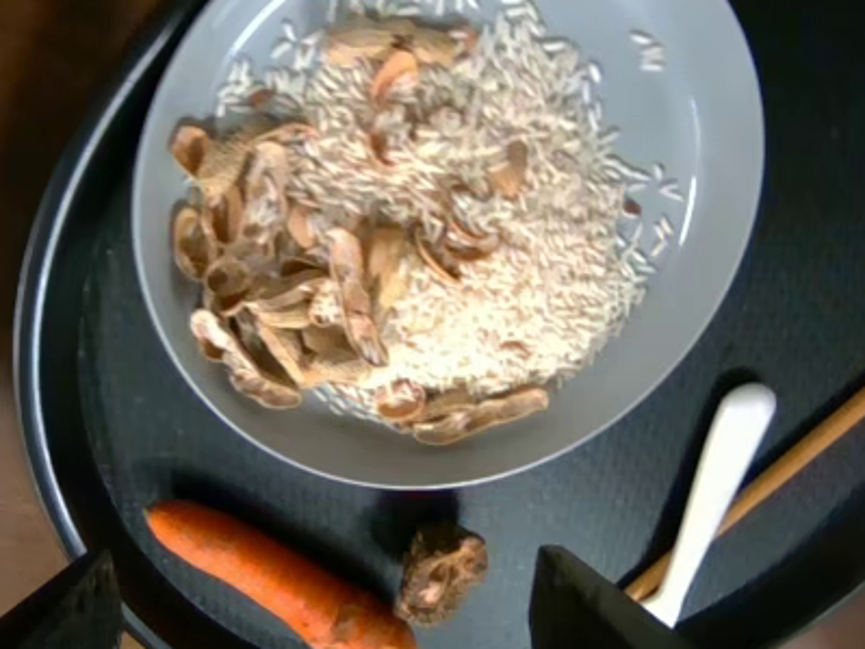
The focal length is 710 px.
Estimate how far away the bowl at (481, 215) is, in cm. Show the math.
Actual size ≈ 18.6 cm
Edge pixels: (133, 215), (755, 215)
Apparent size = 755 - 133 = 622 px
Depth = focal length · actual size / apparent size = 710 · 18.6 / 622 = 21.2 cm
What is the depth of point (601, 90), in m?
0.209
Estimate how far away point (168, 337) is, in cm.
21.3
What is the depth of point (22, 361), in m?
0.215
